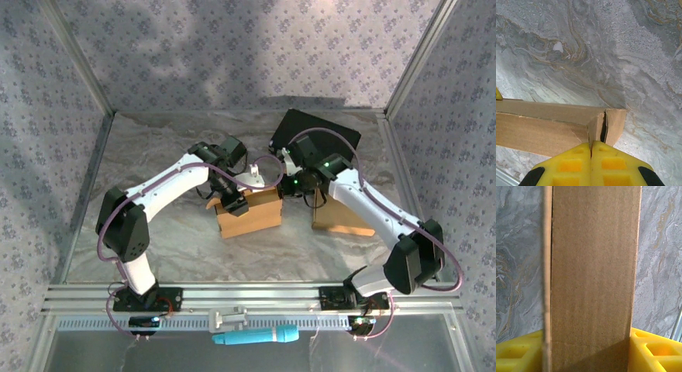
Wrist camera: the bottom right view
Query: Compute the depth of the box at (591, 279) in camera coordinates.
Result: ~6.5 centimetres
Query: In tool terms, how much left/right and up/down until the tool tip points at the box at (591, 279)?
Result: Right by 0.2 centimetres, up by 4.4 centimetres
